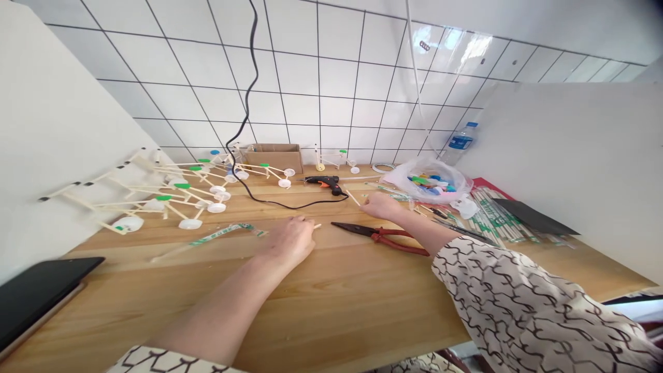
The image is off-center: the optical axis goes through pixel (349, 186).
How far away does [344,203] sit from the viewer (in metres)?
0.451

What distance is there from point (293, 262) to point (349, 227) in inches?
5.55

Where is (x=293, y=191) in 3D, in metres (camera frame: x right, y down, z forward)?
(-0.161, 0.018, 0.462)

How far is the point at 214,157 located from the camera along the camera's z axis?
0.500 metres

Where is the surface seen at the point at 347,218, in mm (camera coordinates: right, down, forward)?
(-6, 97, 373)

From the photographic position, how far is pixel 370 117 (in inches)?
20.65

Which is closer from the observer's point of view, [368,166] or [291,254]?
[291,254]

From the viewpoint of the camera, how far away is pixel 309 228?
0.271 m

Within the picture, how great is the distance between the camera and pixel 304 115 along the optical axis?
19.02 inches

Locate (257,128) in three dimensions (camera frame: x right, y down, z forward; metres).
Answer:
(-0.282, -0.234, 0.491)

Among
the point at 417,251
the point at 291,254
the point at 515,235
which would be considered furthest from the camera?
the point at 515,235

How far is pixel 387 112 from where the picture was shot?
52.1 cm

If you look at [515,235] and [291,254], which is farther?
[515,235]

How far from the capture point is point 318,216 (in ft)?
1.246

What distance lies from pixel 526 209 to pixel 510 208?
1.49 inches

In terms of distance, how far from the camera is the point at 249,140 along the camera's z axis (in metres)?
0.510

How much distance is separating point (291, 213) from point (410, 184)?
326 millimetres

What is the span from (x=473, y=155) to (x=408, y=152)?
9.03 inches

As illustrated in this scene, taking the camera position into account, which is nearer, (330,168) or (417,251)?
(417,251)

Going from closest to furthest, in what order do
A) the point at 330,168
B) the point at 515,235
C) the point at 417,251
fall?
the point at 417,251
the point at 515,235
the point at 330,168

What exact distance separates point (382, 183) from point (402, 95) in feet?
1.175

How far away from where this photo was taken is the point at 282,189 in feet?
1.538

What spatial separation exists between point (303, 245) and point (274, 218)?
0.147 m
